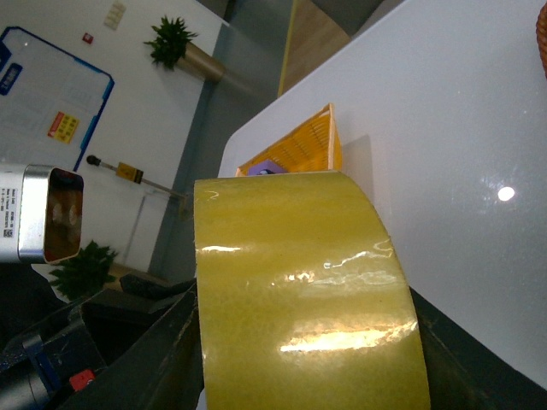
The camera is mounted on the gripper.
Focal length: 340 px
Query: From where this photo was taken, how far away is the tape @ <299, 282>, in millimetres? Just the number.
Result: 77
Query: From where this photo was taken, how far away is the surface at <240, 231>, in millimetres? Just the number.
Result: 83
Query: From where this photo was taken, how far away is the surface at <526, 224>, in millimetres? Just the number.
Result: 313
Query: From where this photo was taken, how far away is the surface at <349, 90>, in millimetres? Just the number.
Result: 606
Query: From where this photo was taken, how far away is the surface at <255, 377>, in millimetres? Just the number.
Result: 70
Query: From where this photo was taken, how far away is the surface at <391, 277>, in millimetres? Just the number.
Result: 78
